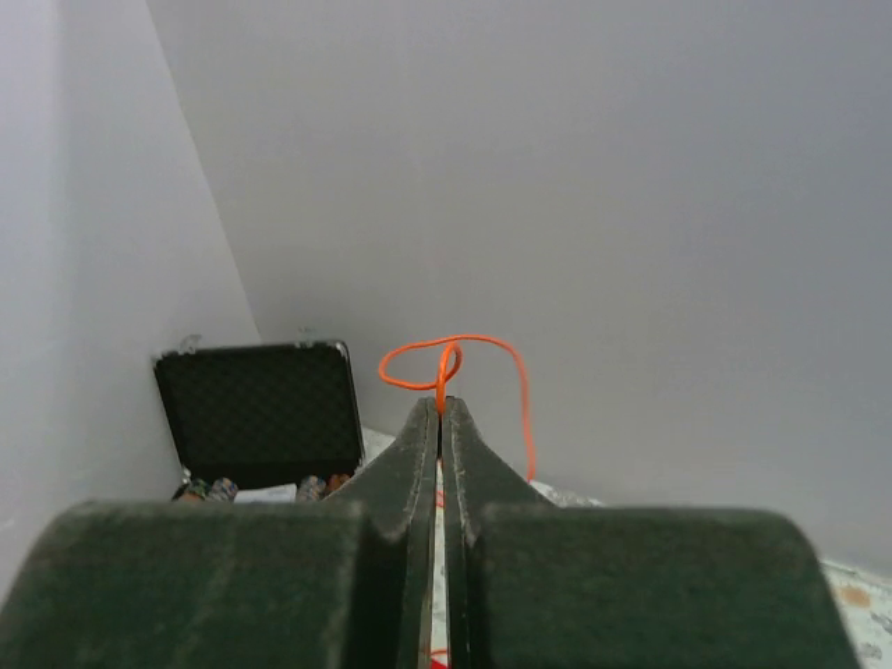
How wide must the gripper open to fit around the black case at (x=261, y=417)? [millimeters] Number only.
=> 299
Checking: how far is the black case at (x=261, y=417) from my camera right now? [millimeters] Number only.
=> 847
